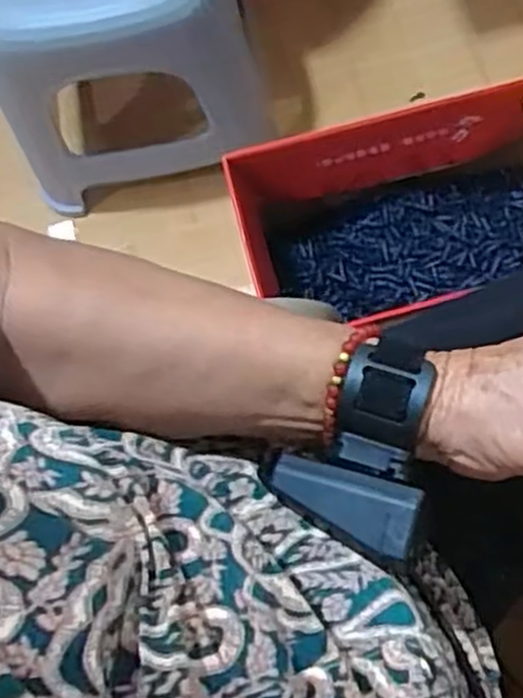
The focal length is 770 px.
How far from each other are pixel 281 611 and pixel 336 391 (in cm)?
8.9

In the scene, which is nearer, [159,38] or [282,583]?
[282,583]

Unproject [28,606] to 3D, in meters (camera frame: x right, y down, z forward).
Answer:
(-0.067, 0.075, 0.241)

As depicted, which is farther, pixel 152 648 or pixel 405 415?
pixel 405 415

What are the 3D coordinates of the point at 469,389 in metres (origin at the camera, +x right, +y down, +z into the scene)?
(0.086, 0.017, 0.310)

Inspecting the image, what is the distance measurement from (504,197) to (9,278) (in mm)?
704

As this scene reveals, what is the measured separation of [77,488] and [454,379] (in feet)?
0.499

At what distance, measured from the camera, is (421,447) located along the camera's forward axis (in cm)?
33.3

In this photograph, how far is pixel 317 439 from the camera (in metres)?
0.355

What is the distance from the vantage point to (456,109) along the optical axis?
2.471 feet

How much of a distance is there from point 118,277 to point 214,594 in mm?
135

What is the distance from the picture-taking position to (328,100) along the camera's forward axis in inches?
40.12

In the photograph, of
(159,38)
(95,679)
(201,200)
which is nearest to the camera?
(95,679)

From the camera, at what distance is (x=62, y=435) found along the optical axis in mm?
292

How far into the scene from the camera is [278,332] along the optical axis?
0.333 metres

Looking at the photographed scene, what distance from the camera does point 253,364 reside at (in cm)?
33.0

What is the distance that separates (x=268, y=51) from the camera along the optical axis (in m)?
1.001

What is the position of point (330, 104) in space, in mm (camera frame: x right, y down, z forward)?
(94, -334, 1019)

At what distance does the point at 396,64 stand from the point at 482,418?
0.819 metres

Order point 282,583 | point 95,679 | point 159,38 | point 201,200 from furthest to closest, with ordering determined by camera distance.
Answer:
point 201,200, point 159,38, point 282,583, point 95,679

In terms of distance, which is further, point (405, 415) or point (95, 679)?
point (405, 415)

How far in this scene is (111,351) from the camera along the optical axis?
1.081 ft

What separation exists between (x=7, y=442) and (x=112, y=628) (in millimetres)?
72
